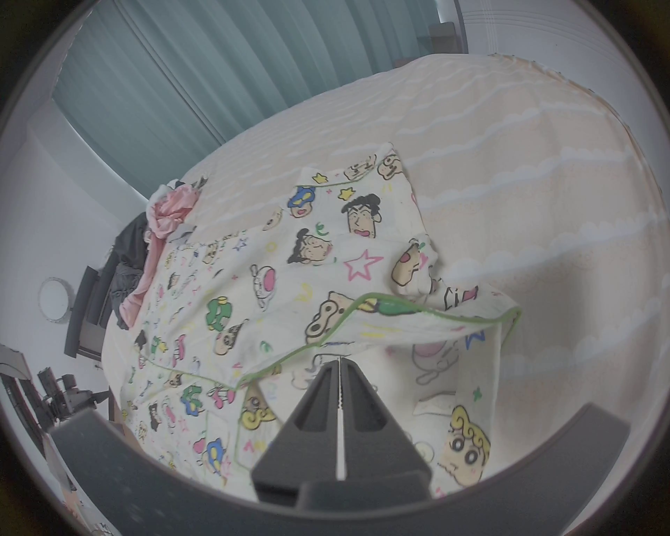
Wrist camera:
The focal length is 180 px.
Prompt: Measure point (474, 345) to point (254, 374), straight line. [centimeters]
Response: Around 18.0 cm, point to point.

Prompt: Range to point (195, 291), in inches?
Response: 9.7 in or so.

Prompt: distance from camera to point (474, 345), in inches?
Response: Roughly 3.7 in from the viewpoint.

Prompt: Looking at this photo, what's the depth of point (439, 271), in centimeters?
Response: Maybe 13.3 cm.

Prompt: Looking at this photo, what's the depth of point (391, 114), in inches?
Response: Roughly 10.7 in from the viewpoint.

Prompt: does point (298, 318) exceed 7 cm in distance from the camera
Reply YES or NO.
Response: YES.

